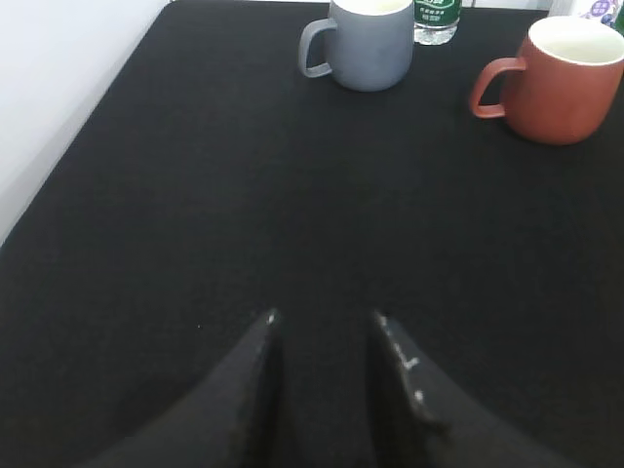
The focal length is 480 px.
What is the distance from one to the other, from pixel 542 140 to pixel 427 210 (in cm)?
13.2

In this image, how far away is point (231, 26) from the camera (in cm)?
57.6

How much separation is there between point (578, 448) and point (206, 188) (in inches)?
11.93

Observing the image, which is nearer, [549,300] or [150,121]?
[549,300]

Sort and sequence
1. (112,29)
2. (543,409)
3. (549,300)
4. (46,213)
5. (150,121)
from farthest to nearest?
(112,29)
(150,121)
(46,213)
(549,300)
(543,409)

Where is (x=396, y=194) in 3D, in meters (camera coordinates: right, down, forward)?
(0.068, -0.019, 0.384)

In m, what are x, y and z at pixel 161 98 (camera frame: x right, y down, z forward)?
(-0.150, -0.118, 0.478)

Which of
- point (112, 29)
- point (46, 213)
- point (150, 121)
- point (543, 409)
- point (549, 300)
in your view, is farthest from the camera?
point (112, 29)

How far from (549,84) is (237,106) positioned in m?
0.274

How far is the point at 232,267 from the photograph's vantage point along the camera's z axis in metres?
0.338

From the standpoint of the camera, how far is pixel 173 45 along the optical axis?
548 millimetres

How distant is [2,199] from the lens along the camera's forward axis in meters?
0.436

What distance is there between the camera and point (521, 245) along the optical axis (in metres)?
0.348

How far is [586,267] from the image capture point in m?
0.334

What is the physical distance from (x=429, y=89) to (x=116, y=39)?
35.0 cm

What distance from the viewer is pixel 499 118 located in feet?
1.471

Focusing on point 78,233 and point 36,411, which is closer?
point 36,411

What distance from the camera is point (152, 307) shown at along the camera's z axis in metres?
0.318

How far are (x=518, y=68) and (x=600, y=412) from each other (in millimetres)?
267

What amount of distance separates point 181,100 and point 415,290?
11.76 inches

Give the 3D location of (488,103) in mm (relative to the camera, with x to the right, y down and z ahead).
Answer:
(168, -109, 460)

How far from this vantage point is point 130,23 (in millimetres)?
561

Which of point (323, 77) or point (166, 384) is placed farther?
point (323, 77)
